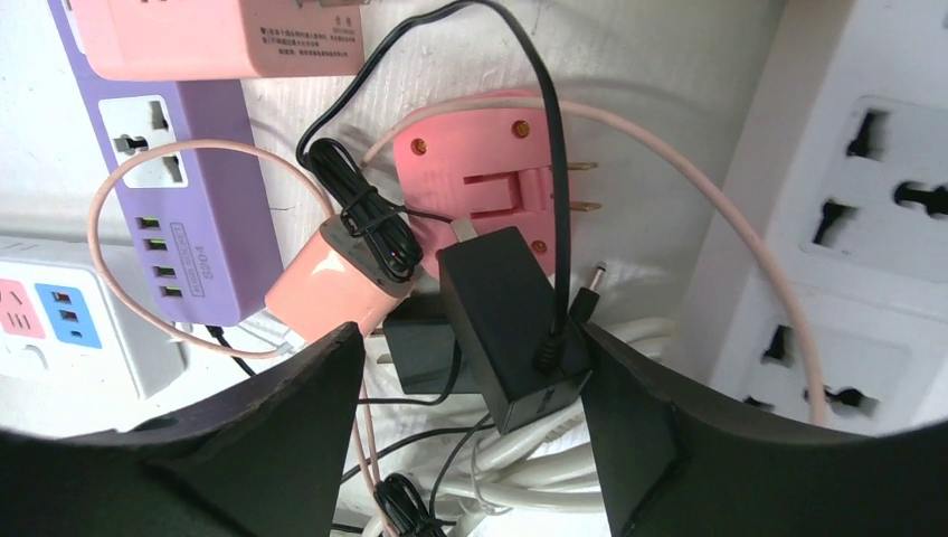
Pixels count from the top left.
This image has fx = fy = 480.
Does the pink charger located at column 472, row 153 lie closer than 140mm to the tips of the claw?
yes
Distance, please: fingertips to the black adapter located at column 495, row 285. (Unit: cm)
2.6cm
